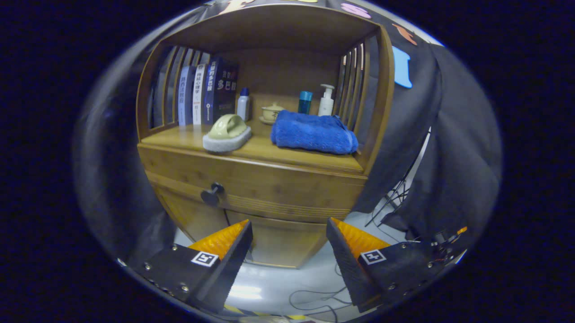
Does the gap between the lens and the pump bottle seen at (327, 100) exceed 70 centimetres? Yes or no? No.
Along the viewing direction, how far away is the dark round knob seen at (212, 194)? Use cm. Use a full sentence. The distance from the camera to the dark round knob seen at (212, 194) is 23.8 centimetres.
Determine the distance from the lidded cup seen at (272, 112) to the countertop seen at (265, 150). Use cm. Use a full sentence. The real-world distance between the lidded cup seen at (272, 112) and the countertop seen at (265, 150) is approximately 22.9 centimetres.
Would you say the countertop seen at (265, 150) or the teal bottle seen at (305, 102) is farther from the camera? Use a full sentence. Between the countertop seen at (265, 150) and the teal bottle seen at (305, 102), the more distant from the lens is the teal bottle.
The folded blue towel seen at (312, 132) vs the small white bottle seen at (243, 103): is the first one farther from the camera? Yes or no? No.
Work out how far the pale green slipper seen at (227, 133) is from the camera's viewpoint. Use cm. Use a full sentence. The camera sees the pale green slipper seen at (227, 133) at a depth of 23.3 centimetres.
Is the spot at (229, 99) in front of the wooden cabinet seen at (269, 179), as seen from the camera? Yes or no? No.
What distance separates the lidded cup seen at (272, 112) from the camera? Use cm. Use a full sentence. The lidded cup seen at (272, 112) appears at a camera distance of 42.7 centimetres.
